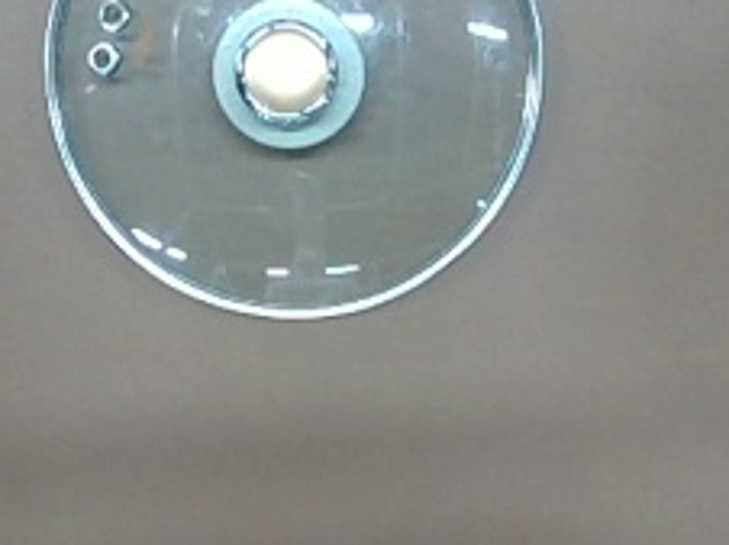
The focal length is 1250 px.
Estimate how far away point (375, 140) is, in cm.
61.4
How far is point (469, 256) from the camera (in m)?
0.621
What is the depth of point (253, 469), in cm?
63.3
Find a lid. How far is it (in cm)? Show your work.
Pixel: (295, 40)
Edge pixels: (46, 69), (540, 69)
Size in pixels = 540 − 46 = 494 px
True size ≈ 24.1 cm
Depth = focal length × true size / size in pixels = 1250 × 24.1 / 494 = 61.0 cm
